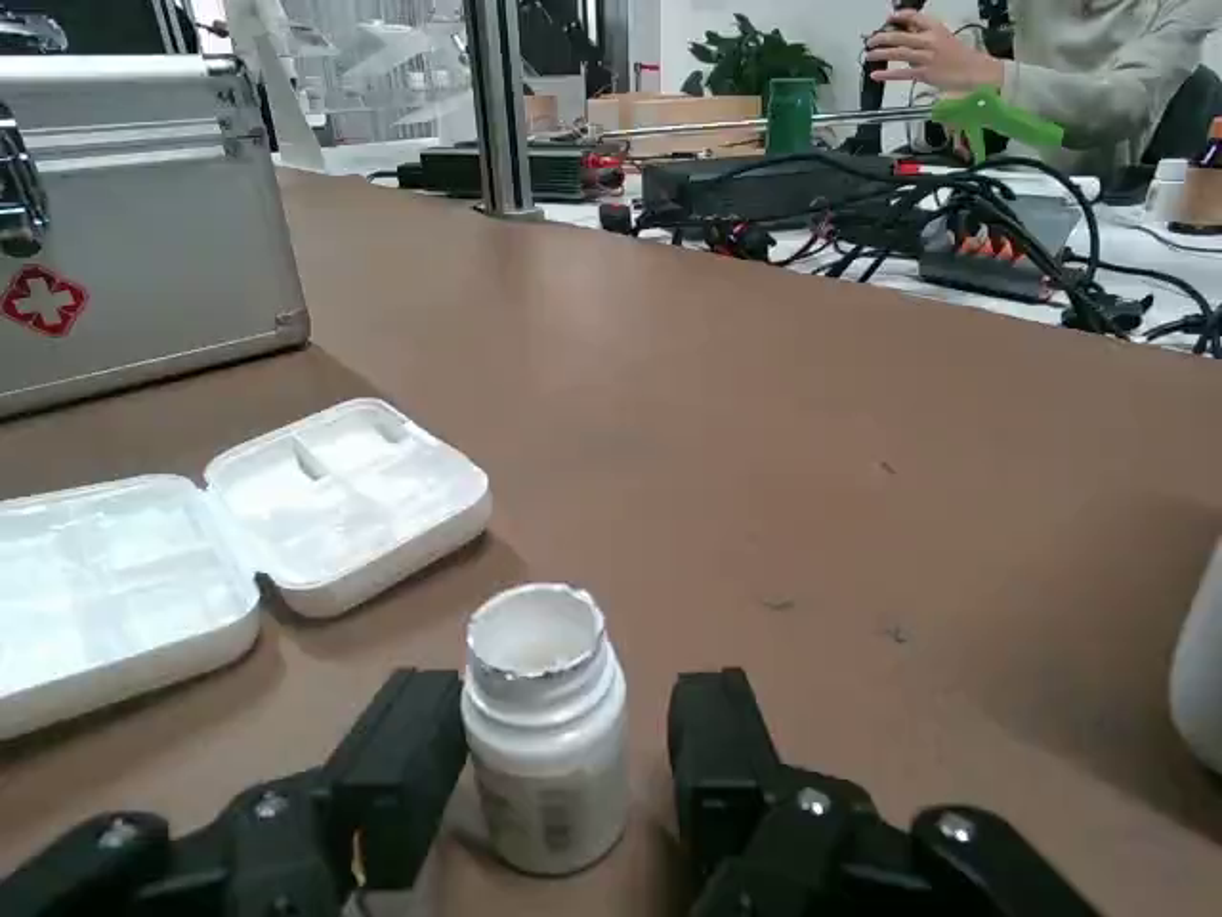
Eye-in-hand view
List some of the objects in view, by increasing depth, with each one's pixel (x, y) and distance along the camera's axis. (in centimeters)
1. white plastic bottle: [545, 692], 13.1 cm
2. white pill box: [111, 593], 21.9 cm
3. silver first aid case: [144, 237], 37.1 cm
4. green cup: [791, 109], 90.7 cm
5. green plastic clamp: [978, 111], 94.8 cm
6. cardboard box: [615, 111], 138.4 cm
7. cardboard box: [543, 111], 162.8 cm
8. green plant: [747, 62], 355.2 cm

